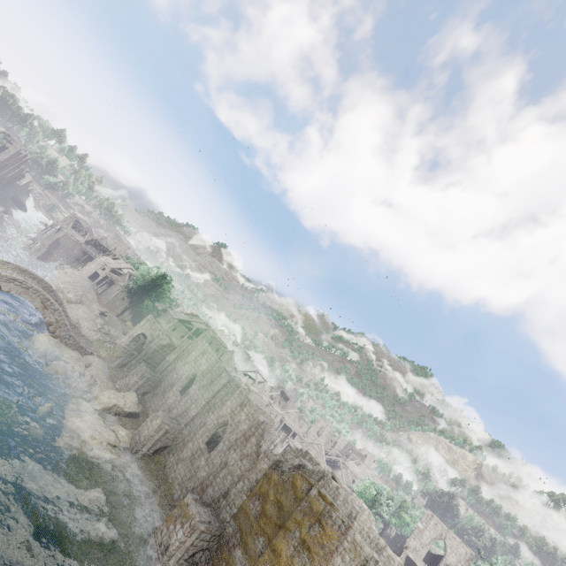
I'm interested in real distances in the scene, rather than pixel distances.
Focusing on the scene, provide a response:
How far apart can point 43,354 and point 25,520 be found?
750 inches

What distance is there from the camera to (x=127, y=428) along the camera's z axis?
93.0ft

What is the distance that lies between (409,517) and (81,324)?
61.1 metres

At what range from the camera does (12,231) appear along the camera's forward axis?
63625 mm

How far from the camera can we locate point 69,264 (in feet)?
248

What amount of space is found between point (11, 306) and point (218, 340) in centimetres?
2973

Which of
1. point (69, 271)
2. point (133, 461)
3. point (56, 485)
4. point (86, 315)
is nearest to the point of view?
point (56, 485)

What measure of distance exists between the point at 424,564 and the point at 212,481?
108 ft

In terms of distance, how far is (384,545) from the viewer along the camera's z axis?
23641 mm

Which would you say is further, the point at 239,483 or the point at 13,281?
the point at 13,281

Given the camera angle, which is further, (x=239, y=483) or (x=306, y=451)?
(x=306, y=451)

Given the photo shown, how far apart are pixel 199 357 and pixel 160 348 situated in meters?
8.38

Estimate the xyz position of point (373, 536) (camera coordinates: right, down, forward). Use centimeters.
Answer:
(779, 2177, 2431)

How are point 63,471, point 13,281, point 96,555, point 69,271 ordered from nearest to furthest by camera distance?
point 96,555, point 63,471, point 13,281, point 69,271

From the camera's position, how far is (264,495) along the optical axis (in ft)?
69.1

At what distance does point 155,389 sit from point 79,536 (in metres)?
18.0

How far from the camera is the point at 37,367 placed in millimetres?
27875

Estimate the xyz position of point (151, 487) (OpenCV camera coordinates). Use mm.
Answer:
(-11043, 17216, 23797)

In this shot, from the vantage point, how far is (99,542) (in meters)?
17.4

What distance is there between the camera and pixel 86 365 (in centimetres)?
3316

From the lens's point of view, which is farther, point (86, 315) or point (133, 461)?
point (86, 315)

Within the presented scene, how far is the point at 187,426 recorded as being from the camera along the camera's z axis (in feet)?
93.9

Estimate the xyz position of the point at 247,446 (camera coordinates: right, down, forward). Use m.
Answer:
(-3.09, 14.07, 24.41)
